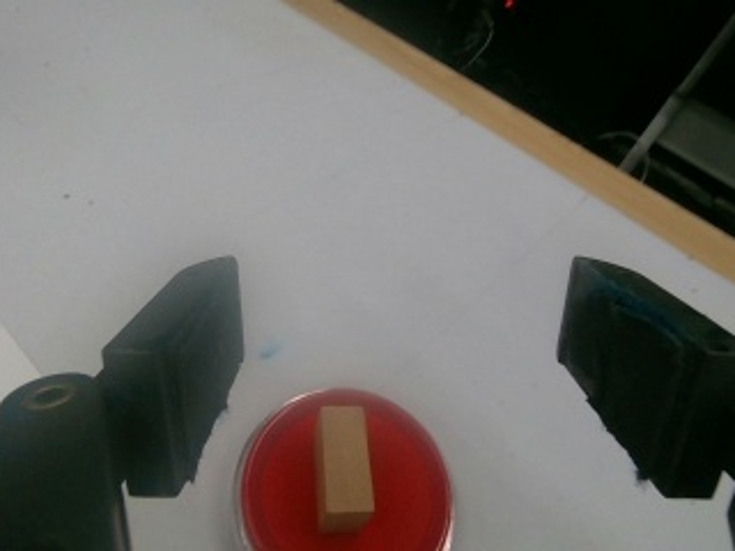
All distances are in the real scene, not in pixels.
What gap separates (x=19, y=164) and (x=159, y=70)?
134 mm

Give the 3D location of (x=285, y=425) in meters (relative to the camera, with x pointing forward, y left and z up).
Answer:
(0.188, 0.031, -0.057)

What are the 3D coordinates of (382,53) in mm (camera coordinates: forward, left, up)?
(485, -14, 216)

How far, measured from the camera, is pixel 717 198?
4.740ft

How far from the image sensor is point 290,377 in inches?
8.55

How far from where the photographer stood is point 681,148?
1.453m

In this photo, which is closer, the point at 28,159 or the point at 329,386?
the point at 329,386

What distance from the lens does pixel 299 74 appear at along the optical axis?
39.8cm

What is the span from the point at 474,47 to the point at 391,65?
146.5 centimetres

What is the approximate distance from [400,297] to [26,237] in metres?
0.185

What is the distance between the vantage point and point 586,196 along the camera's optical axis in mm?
370

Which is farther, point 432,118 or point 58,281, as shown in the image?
point 432,118

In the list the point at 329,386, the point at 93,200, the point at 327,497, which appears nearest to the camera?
the point at 327,497

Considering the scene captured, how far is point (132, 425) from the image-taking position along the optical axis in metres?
0.067

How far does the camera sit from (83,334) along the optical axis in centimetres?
20.9

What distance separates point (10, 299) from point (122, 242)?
0.054 metres

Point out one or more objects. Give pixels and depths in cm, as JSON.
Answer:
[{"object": "small wooden stamp", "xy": [343, 469], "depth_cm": 15.7}]

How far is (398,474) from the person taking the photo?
0.184 m
